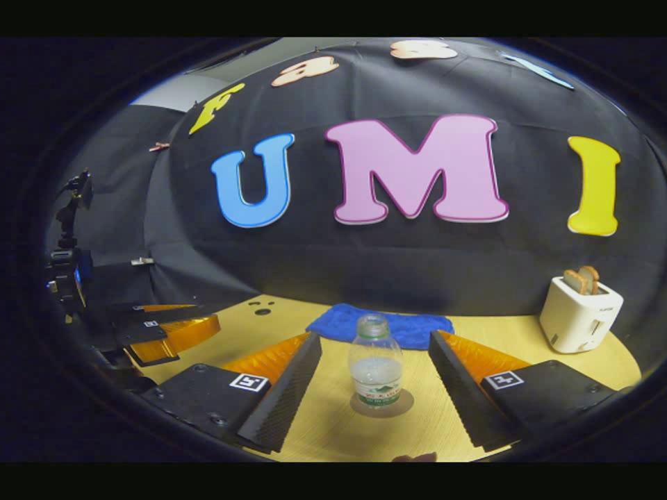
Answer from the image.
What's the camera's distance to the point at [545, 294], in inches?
17.3 in.
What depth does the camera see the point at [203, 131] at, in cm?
63.8 cm.
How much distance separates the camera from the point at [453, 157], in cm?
47.2 cm.
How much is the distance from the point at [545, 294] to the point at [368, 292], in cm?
55.3 cm.
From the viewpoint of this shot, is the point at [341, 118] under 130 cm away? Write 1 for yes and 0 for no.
1
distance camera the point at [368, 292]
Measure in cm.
65.8 cm.
